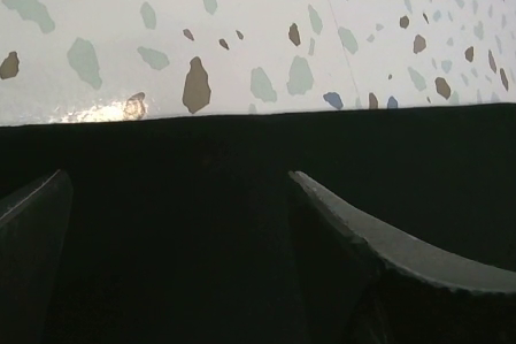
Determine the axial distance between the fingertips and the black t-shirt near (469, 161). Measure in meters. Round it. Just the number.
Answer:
0.10
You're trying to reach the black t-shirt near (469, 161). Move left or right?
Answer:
right
